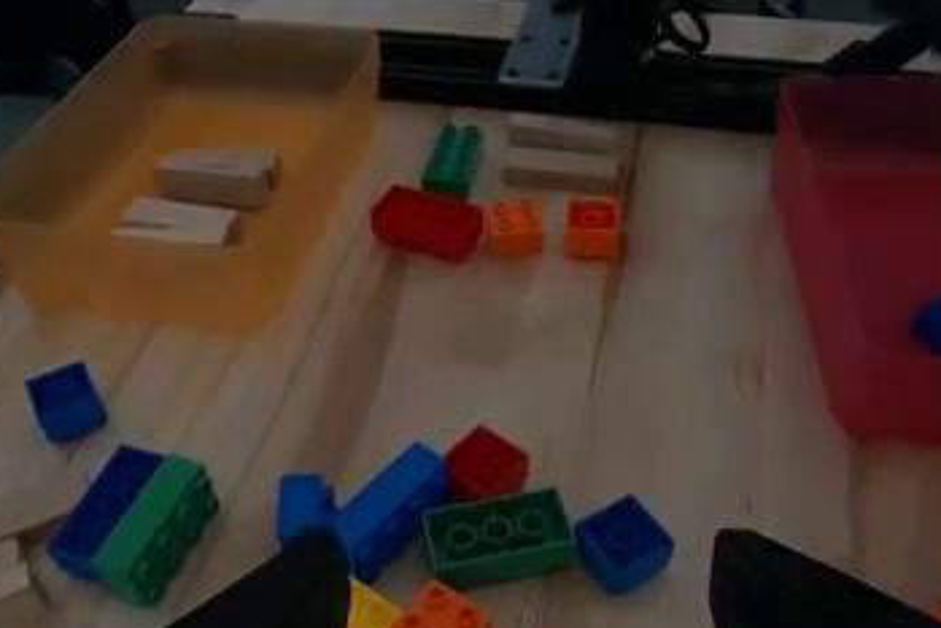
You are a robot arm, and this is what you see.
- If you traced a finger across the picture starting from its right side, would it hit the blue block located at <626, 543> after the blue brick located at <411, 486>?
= no
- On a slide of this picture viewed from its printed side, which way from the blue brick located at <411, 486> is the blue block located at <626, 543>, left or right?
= right
